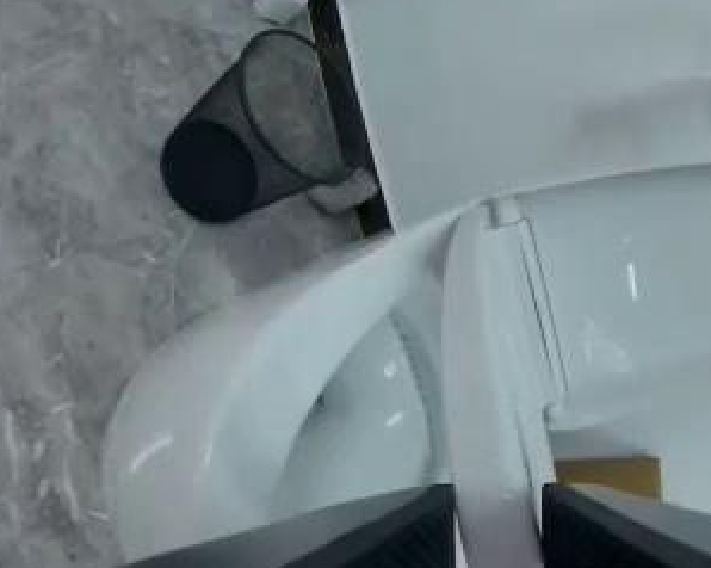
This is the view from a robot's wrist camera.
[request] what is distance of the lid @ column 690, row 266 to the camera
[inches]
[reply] Looks like 14.8 inches.
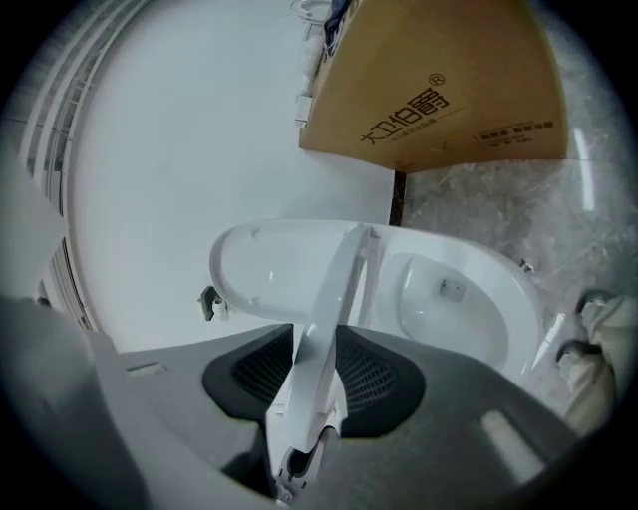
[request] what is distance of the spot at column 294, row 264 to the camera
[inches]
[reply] Looks like 21.0 inches.
